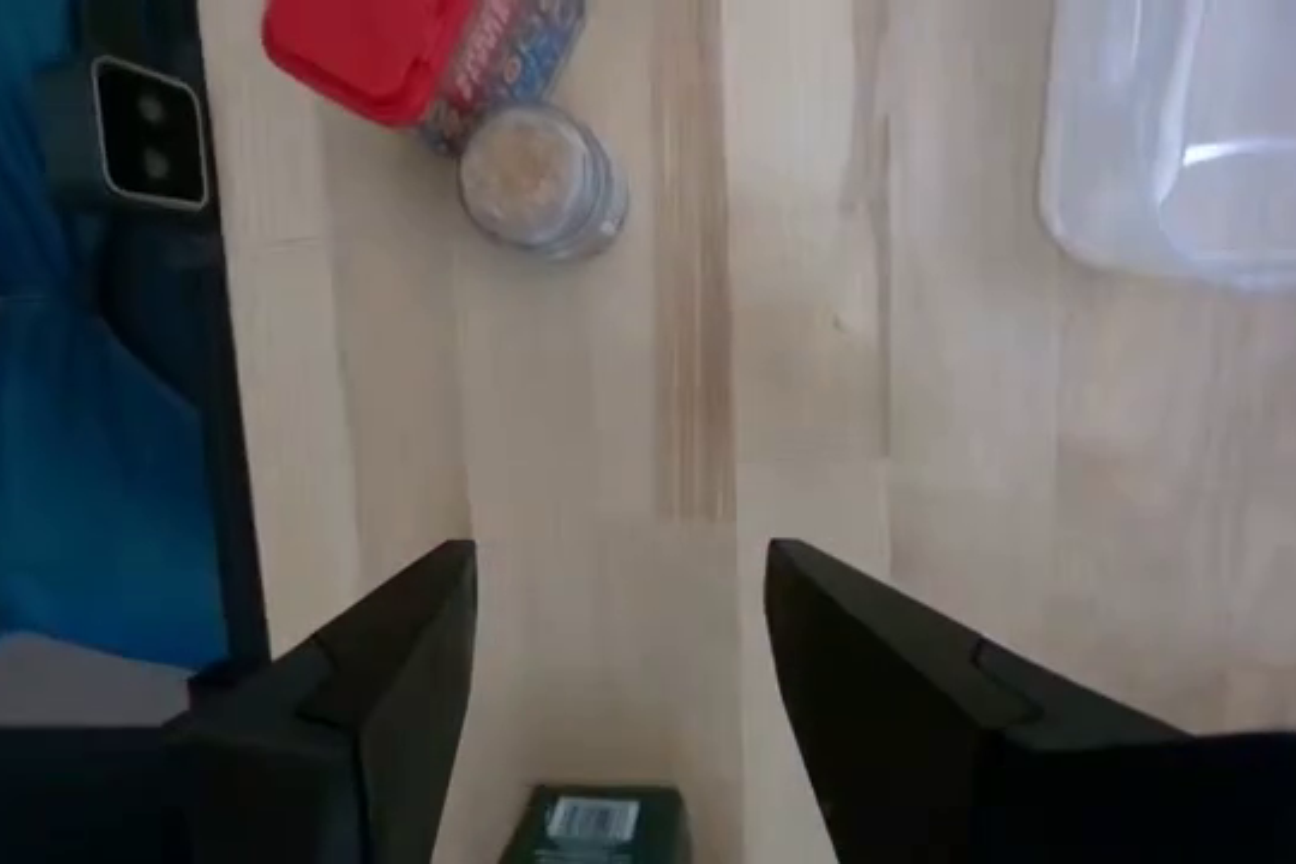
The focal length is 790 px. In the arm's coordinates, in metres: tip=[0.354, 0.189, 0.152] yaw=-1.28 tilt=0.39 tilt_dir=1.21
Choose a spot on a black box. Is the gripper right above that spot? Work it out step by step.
Black box: pixel (594, 824)
Where the gripper would land: (728, 429)
Offset right in the picture ≈ -0.038 m
Offset up in the picture ≈ -0.134 m
Picture right, in the arm's axes = (cos(yaw), sin(yaw)) = (cos(-1.28), sin(-1.28)) = (0.287, -0.958)
Picture up, in the arm's axes = (-sin(yaw), cos(yaw)) = (0.958, 0.287)
Move = offset right × picture right + offset up × picture up = -0.038 × (0.287, -0.958) + (-0.134) × (0.958, 0.287) = (-0.139, -0.002) m
Goal = tip + move = (0.354, 0.189) + (-0.139, -0.002) = (0.215, 0.187) m
Length of the move = √((-0.139)² + (-0.002)²) = 0.139 m
Lined up (within 0.02 m)? 0.139 ≥ 0.02, so no
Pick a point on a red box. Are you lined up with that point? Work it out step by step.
Red box: pixel (418, 49)
Where the gripper would land: (728, 429)
Offset right in the picture ≈ -0.065 m
Offset up in the picture ≈ 0.097 m
Picture right, in the arm's axes = (cos(yaw), sin(yaw)) = (cos(-1.28), sin(-1.28)) = (0.287, -0.958)
Picture up, in the arm's axes = (-sin(yaw), cos(yaw)) = (0.958, 0.287)
Move = offset right × picture right + offset up × picture up = -0.065 × (0.287, -0.958) + 0.097 × (0.958, 0.287) = (0.074, 0.090) m
Goal = tip + move = (0.354, 0.189) + (0.074, 0.090) = (0.428, 0.279) m
Length of the move = √(0.074² + 0.090²) = 0.117 m
Lined up (within 0.02 m)? 0.117 ≥ 0.02, so no
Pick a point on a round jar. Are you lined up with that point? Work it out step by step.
Round jar: pixel (538, 178)
Where the gripper would land: (728, 429)
Offset right in the picture ≈ -0.044 m
Offset up in the picture ≈ 0.070 m
Picture right, in the arm's axes = (cos(yaw), sin(yaw)) = (cos(-1.28), sin(-1.28)) = (0.287, -0.958)
Picture up, in the arm's axes = (-sin(yaw), cos(yaw)) = (0.958, 0.287)
Move = offset right × picture right + offset up × picture up = -0.044 × (0.287, -0.958) + 0.070 × (0.958, 0.287) = (0.054, 0.062) m
Goal = tip + move = (0.354, 0.189) + (0.054, 0.062) = (0.408, 0.251) m
Length of the move = √(0.054² + 0.062²) = 0.082 m
Lined up (within 0.02 m)? 0.082 ≥ 0.02, so no
